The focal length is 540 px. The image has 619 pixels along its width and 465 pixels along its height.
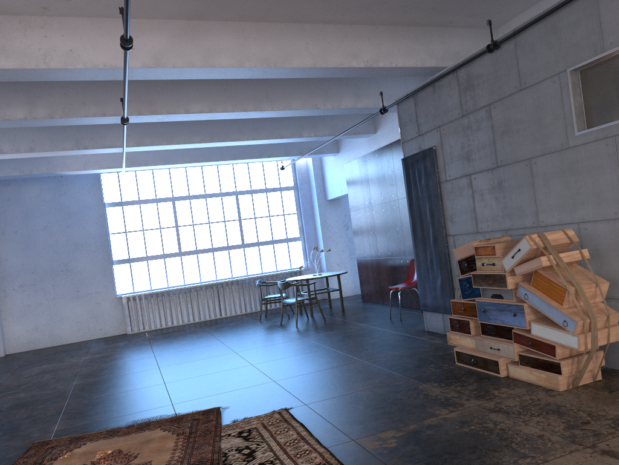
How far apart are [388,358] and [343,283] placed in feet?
24.2

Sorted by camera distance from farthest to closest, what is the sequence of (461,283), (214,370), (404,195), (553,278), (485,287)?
(404,195)
(214,370)
(461,283)
(485,287)
(553,278)

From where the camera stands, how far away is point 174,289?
12338mm

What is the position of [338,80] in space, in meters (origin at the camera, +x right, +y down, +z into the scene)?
(0.10, -2.52, 8.24)

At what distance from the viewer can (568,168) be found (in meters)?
4.99

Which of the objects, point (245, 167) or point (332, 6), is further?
point (245, 167)

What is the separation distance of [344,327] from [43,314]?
272 inches

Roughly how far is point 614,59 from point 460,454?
11.4ft

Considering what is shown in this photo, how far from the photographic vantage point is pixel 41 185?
11.6m

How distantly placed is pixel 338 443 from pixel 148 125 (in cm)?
700

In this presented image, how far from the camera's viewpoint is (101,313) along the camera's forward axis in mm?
11972

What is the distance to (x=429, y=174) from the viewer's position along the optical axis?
23.3 ft

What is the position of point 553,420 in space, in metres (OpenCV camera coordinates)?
(1.57, 1.25, 3.80)

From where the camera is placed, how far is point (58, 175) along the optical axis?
11.8m

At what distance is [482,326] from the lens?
5.37 m

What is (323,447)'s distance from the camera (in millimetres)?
3825

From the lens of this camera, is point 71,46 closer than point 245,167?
Yes

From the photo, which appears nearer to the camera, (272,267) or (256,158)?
(256,158)

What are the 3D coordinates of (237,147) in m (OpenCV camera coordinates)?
(-2.05, -2.10, 11.63)

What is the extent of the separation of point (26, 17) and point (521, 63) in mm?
4826

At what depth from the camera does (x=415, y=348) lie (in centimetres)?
668

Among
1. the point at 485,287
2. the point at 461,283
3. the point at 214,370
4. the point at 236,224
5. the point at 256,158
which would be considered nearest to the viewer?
the point at 485,287

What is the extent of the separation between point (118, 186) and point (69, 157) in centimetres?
195
